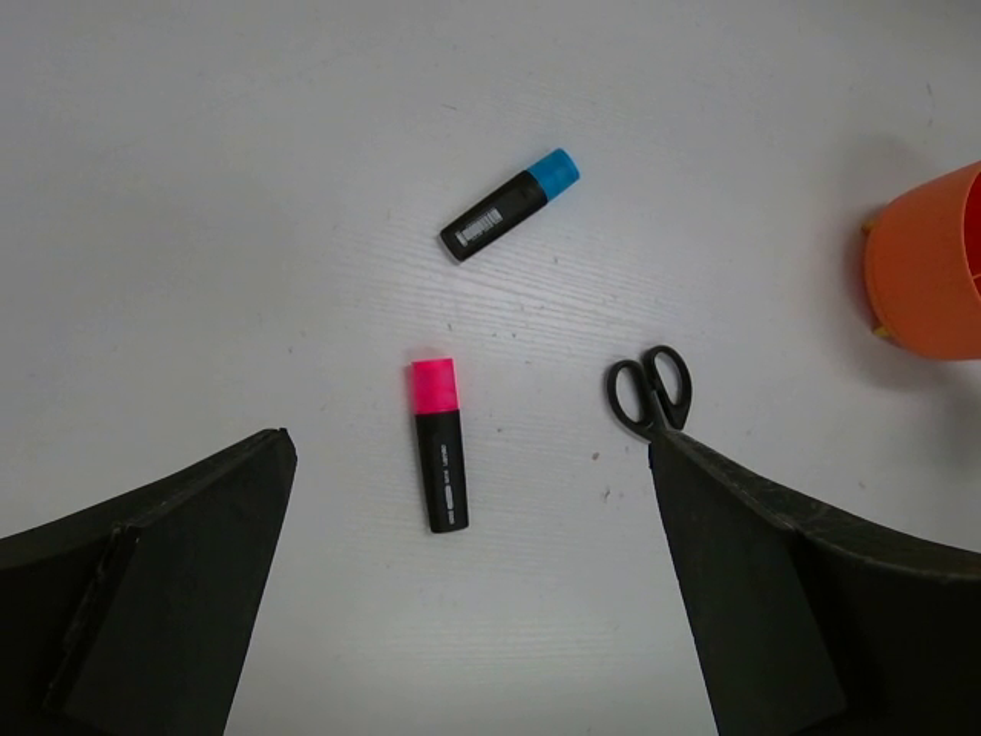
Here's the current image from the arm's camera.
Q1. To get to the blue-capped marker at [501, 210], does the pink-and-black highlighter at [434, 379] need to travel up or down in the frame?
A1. Up

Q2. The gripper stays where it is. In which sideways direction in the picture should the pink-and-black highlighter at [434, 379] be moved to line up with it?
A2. Right

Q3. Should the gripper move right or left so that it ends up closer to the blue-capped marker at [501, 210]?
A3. Right

